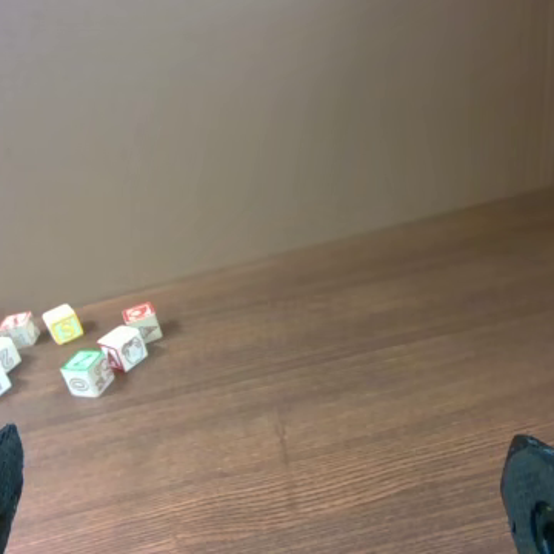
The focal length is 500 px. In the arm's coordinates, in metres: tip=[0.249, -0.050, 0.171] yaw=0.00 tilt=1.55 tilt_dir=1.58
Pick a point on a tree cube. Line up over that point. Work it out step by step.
Tree cube: at (122, 343)
Spot straight below the gripper: below the image
Offset right in the image ≈ -0.164 m
Offset up in the image ≈ 0.313 m
Image right, in the arm's axes = (cos(yaw), sin(yaw)) = (cos(0.00), sin(0.00)) = (1.000, 0.000)
Image up, in the arm's axes = (-sin(yaw), cos(yaw)) = (0.000, 1.000)
Move = offset right × image right + offset up × image up = -0.164 × (1.000, 0.000) + 0.313 × (0.000, 1.000) = (-0.164, 0.313) m
New position = tip + move = (0.249, -0.050) + (-0.164, 0.313) = (0.085, 0.263) m
Distance to move = √((-0.164)² + 0.313²) = 0.353 m
Lined up to begin with (within 0.02 m)? 0.353 ≥ 0.02, so no
